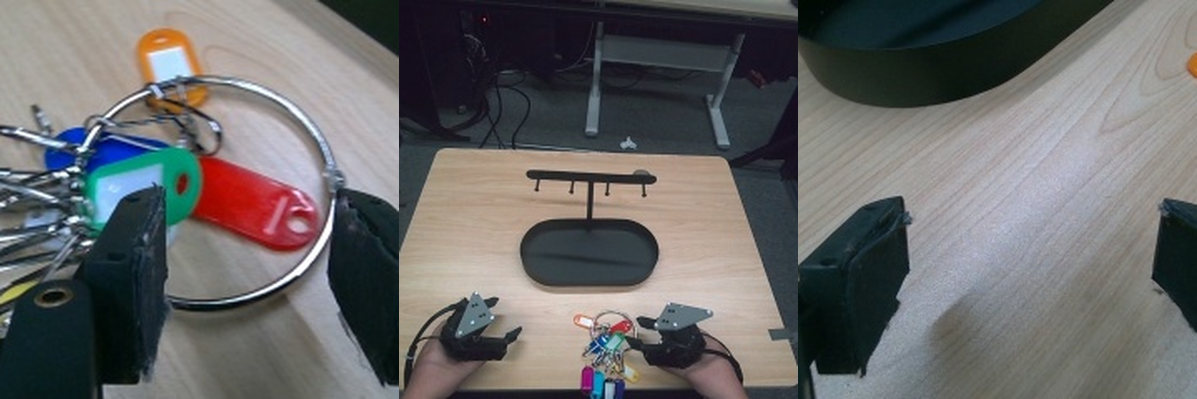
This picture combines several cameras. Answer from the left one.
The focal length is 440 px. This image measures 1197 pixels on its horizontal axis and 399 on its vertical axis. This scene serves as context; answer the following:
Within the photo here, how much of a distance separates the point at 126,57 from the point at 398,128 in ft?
0.357

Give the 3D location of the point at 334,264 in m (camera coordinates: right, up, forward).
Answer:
(0.030, -0.014, 0.097)

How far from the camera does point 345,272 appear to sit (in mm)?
91

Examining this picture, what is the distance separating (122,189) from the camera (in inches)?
4.41

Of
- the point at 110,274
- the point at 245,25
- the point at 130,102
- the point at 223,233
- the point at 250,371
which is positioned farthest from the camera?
the point at 245,25

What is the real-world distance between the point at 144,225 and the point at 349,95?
0.111 metres

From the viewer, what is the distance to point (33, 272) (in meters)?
0.132

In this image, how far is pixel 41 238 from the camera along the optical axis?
138 mm

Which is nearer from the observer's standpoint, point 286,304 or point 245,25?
point 286,304

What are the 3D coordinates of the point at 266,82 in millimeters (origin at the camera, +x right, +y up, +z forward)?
(26, 45, 169)

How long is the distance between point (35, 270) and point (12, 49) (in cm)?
10.7

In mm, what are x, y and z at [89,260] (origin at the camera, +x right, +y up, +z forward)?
(-18, -10, 72)

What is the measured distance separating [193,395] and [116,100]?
0.110m

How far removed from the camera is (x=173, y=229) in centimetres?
13.8

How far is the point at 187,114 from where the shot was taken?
6.37 inches

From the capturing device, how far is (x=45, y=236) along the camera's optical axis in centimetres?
13.8

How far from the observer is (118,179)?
0.368 ft

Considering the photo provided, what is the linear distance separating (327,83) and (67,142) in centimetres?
9.8

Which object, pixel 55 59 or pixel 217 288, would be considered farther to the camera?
pixel 55 59

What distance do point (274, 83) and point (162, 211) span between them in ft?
0.304

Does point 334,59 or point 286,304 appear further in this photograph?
point 334,59

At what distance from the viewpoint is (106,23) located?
0.195 meters

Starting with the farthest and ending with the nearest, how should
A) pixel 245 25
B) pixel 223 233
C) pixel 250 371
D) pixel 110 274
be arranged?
pixel 245 25, pixel 223 233, pixel 250 371, pixel 110 274
